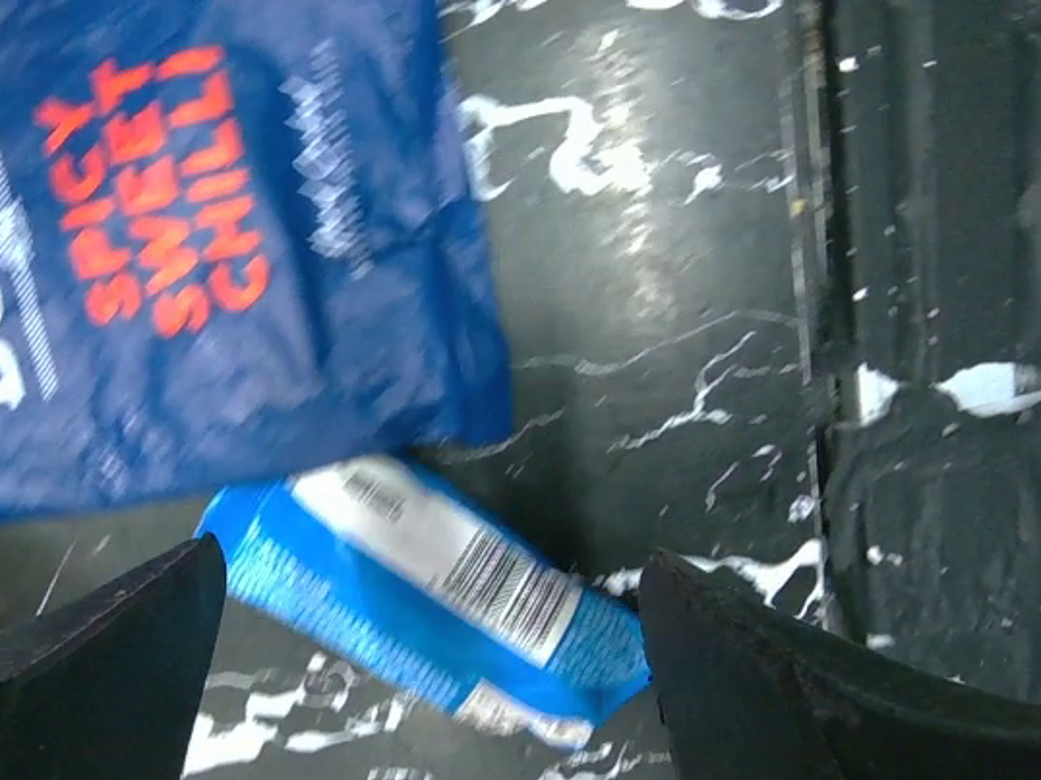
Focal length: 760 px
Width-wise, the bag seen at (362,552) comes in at 5 centimetres.
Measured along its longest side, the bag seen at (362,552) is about 11 centimetres.
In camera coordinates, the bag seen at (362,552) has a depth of 19 centimetres.
